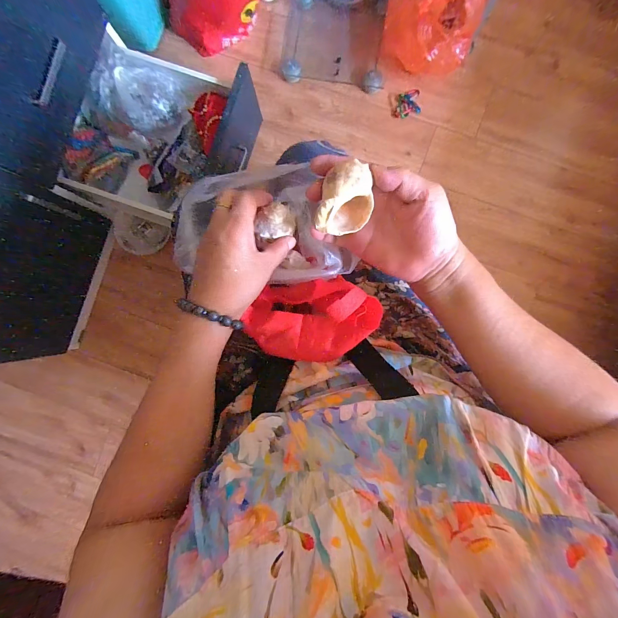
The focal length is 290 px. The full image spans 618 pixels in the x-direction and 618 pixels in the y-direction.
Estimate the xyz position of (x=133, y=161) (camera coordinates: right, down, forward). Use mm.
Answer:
(-450, -379, 736)

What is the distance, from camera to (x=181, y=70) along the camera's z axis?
2.188ft

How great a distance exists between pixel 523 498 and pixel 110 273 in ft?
3.278

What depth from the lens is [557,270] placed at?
32.93 inches

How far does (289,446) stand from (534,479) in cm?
17.3

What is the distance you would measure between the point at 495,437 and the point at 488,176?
875mm

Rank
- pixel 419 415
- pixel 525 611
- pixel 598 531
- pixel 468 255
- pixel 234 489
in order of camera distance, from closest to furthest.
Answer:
1. pixel 525 611
2. pixel 598 531
3. pixel 234 489
4. pixel 419 415
5. pixel 468 255

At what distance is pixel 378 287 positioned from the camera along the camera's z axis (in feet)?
1.142

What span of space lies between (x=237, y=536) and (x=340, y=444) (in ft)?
0.316

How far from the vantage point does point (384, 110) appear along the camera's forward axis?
0.825 m

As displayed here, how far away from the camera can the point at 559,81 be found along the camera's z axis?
0.833 m

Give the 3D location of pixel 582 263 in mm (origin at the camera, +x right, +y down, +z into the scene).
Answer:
(786, -131, 824)

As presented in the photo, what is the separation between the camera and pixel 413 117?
0.819 metres

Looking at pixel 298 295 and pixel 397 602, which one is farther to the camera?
pixel 298 295

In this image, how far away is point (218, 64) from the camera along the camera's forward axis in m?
0.842

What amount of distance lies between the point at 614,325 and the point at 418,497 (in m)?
0.994

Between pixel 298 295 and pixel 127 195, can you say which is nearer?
pixel 298 295

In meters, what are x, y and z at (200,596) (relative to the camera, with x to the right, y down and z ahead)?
(-0.063, 0.167, 0.166)

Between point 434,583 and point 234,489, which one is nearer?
point 434,583

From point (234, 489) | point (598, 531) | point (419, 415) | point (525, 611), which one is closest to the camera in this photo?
point (525, 611)

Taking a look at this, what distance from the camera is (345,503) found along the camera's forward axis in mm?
182

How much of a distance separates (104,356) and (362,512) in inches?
39.37

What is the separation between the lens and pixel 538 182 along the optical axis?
2.651 feet
